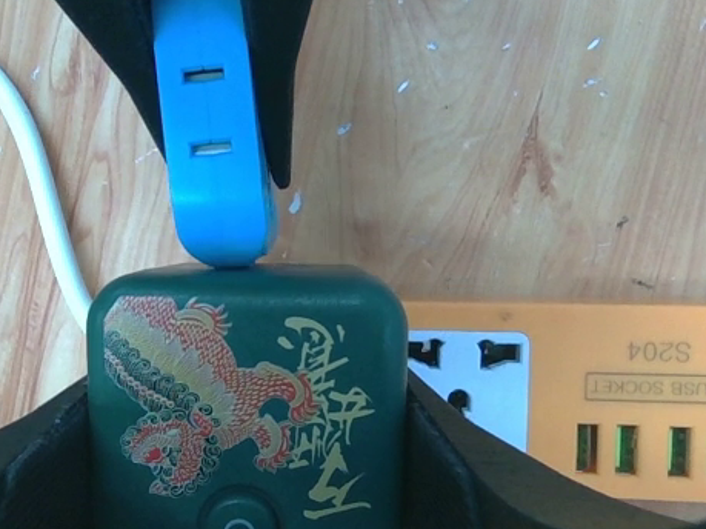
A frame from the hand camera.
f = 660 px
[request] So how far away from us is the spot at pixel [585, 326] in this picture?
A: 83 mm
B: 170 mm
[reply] B
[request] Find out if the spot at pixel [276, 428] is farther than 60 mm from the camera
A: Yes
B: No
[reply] A
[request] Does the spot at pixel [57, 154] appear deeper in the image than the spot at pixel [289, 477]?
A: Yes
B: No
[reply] A
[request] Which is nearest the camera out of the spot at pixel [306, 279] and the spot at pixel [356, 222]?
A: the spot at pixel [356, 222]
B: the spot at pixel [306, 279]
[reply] B
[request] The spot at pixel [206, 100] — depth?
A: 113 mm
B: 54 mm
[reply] A
